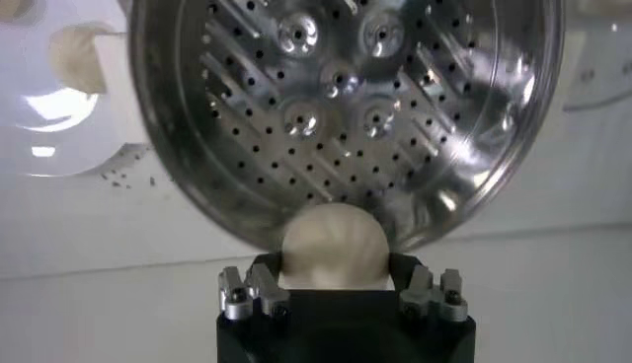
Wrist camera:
The empty perforated steamer at (346, 108) lies at roughly 11.9 in from the camera.
From where the picture was taken, the spot at pixel (52, 315) is about 18.5 in away.
From the camera's viewpoint, the farther of the spot at pixel (297, 24) and the spot at pixel (565, 205) is the spot at pixel (565, 205).
Relative to the camera, the spot at pixel (4, 162) sits at a depth of 17.4 in.
